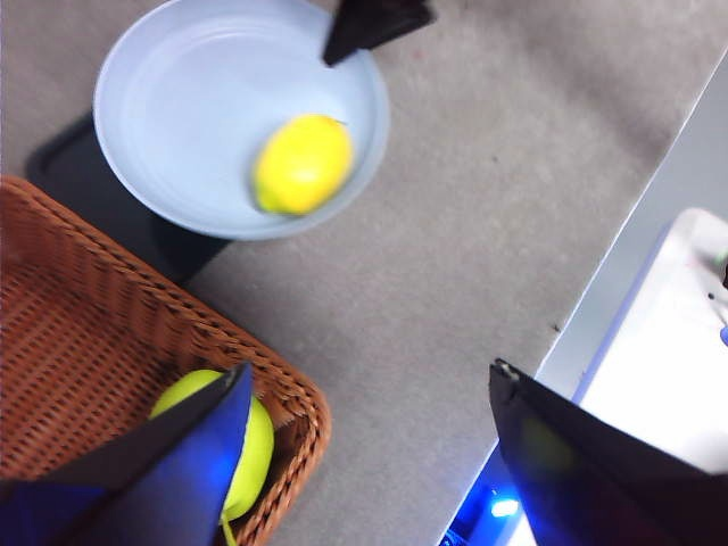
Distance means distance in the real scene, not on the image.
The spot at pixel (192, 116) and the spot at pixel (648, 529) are 0.454 m apart.
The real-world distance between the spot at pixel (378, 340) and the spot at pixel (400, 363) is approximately 0.025 m.
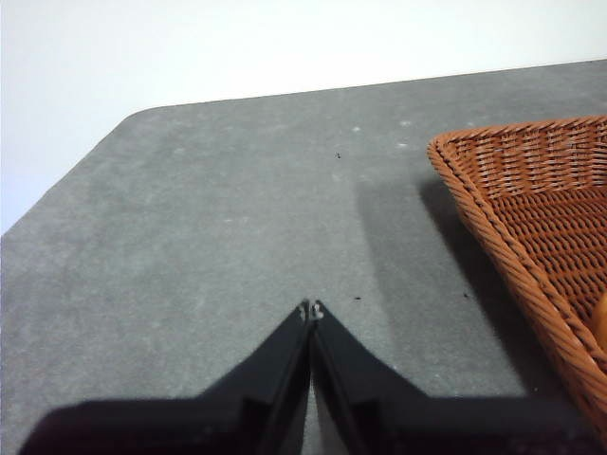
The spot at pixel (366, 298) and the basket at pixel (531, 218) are 0.153 m apart.
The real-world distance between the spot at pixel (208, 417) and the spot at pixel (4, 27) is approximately 0.823 m.
